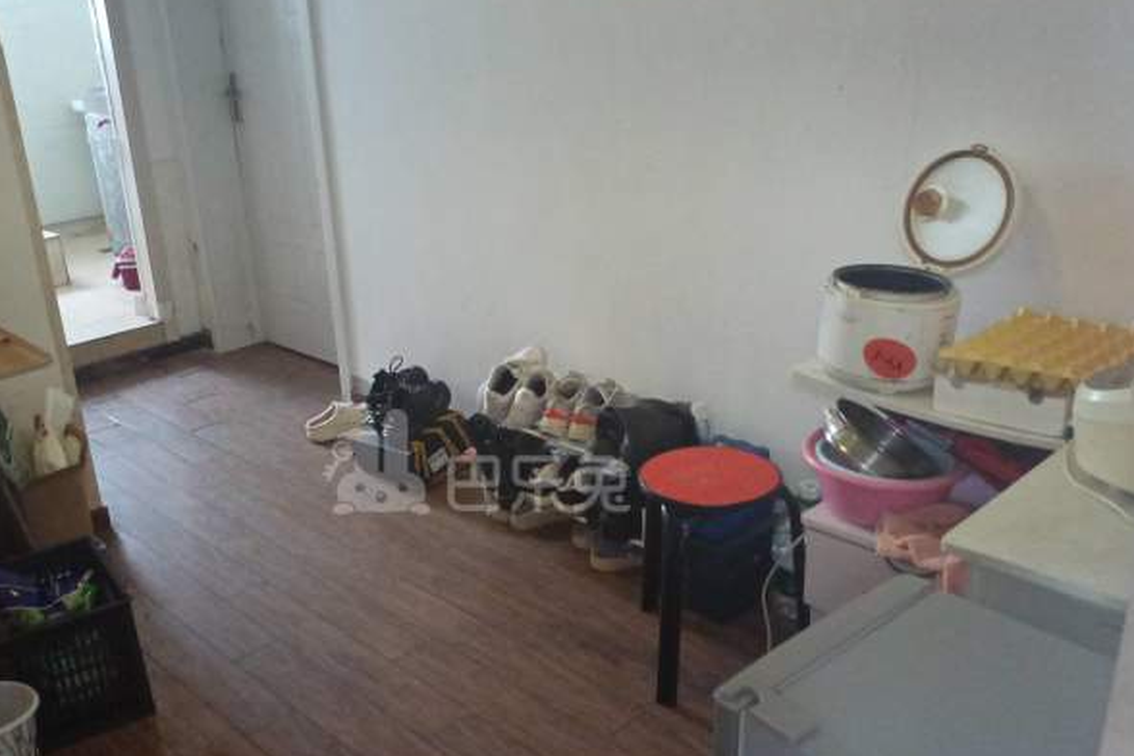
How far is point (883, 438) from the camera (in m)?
2.268
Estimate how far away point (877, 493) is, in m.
2.308
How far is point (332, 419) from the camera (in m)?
3.828
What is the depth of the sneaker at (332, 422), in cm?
387.8
